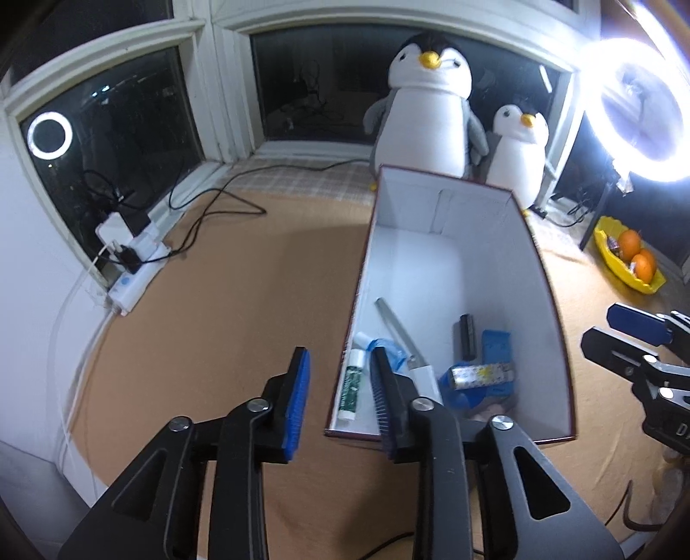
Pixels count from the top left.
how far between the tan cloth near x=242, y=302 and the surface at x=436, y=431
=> It's about 0.292 m.
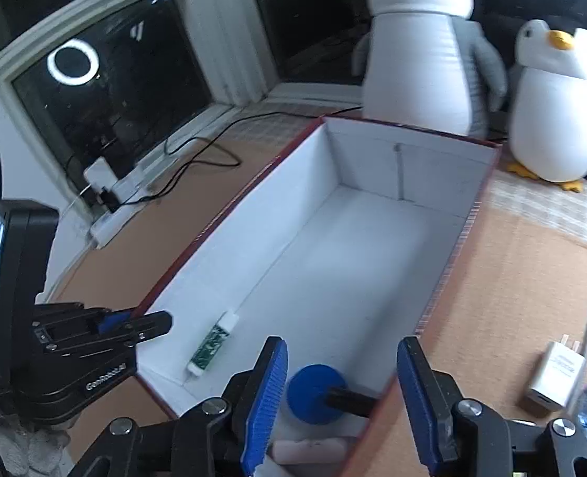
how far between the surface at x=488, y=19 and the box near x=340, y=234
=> It's about 0.346 m.
